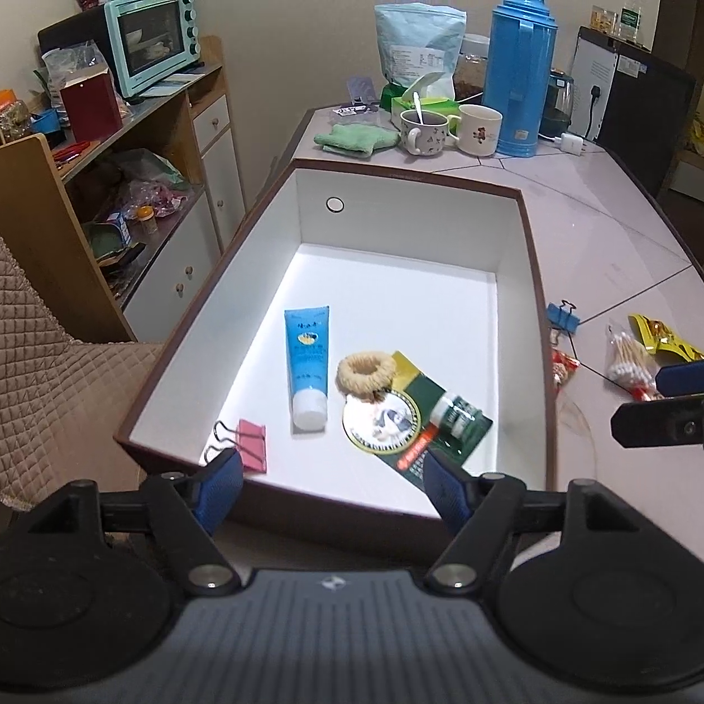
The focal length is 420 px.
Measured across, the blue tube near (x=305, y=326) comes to 3.4 cm.
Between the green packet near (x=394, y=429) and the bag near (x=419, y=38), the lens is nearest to the green packet.
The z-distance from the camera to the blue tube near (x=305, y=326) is 40.7 cm.
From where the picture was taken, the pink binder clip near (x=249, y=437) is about 32.8 cm away.
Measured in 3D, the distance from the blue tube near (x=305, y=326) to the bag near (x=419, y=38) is 72.3 cm.
